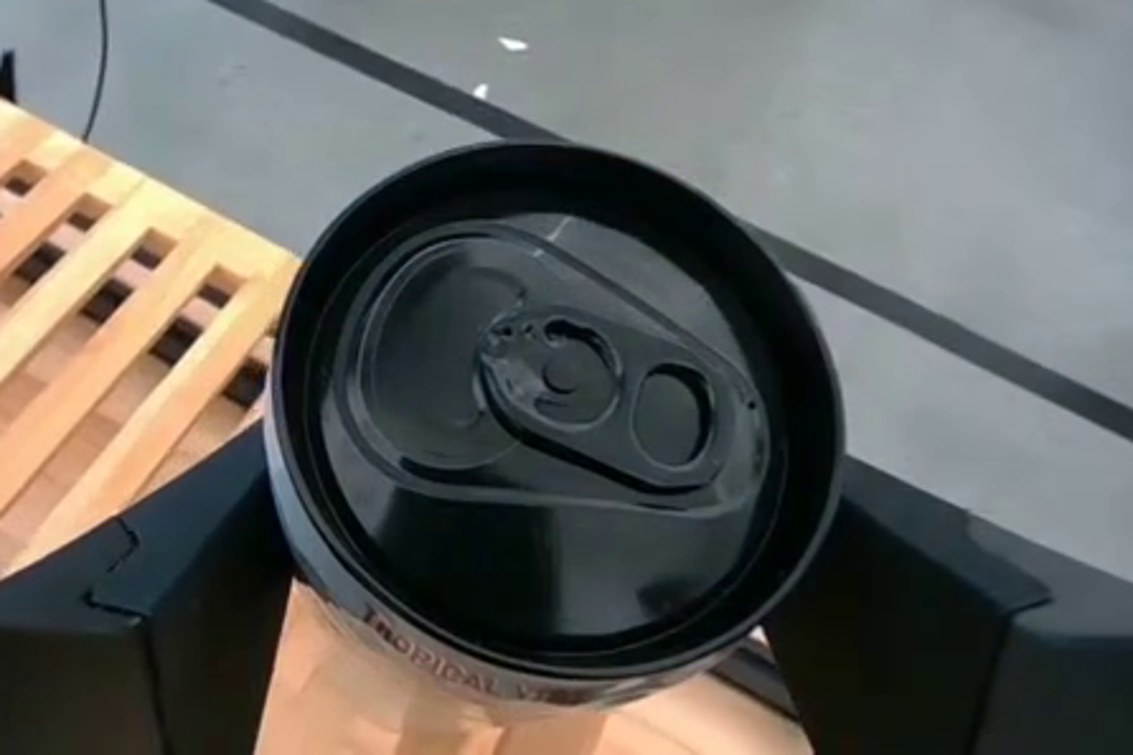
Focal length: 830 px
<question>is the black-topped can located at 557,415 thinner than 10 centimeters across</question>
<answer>yes</answer>
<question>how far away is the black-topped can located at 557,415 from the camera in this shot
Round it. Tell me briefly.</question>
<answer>The black-topped can located at 557,415 sits about 8 centimeters away.</answer>
